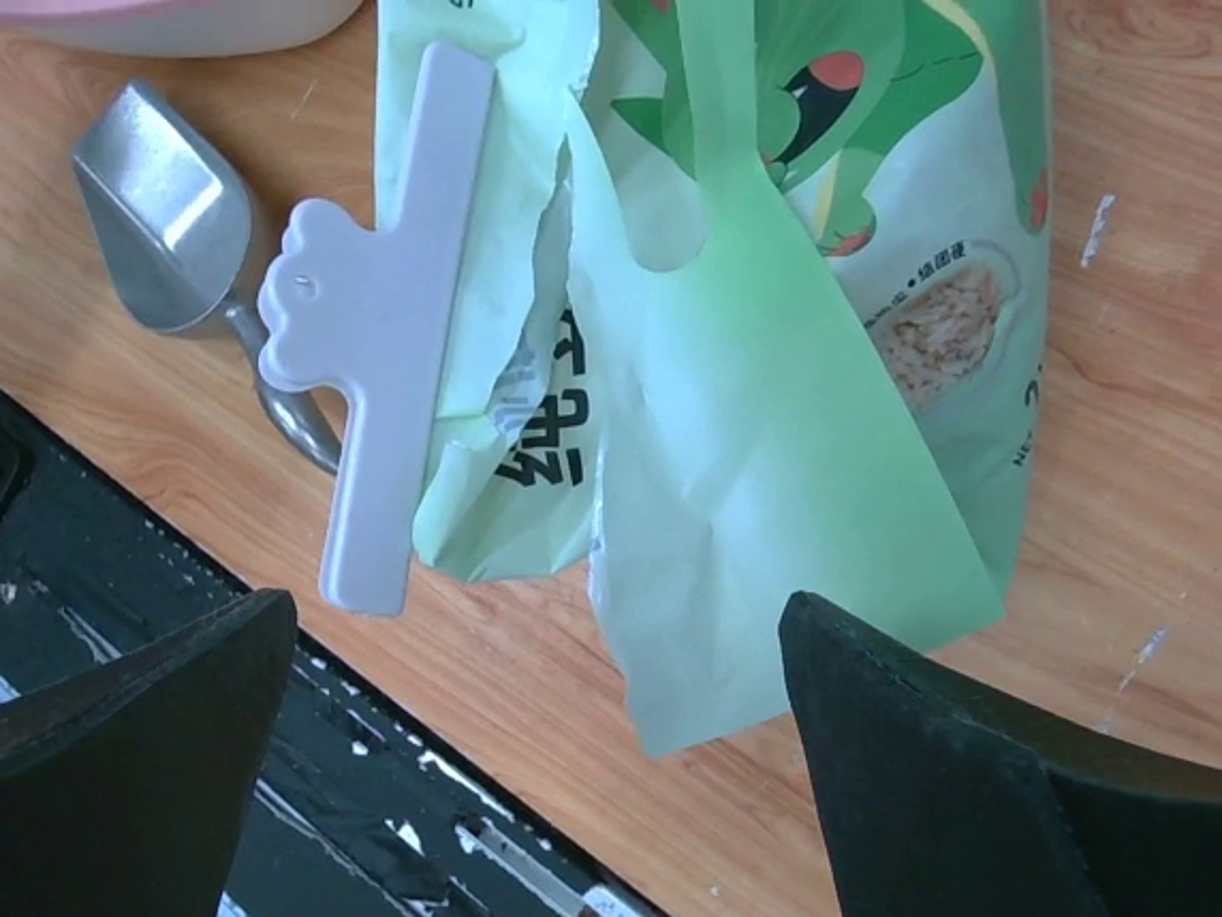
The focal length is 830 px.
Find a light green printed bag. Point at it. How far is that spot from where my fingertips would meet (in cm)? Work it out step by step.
Where the fingertips would meet: at (534, 617), depth: about 14.9 cm
Light green printed bag: at (812, 176), depth: about 20.9 cm
Ahead = object depth - fingertip depth = 20.9 - 14.9 = 6.0 cm
Right of the fingertips: about 6.8 cm
Down from the fingertips: about -10.3 cm
Straight-line distance = sqrt(ahead^2 + right^2 + down^2) = sqrt(6.0^2 + 6.8^2 + (-10.3)^2) = 13.7 cm
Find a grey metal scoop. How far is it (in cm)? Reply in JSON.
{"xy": [184, 240], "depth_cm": 38.3}
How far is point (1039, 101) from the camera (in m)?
0.22
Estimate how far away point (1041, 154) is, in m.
0.23
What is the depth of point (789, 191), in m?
0.21
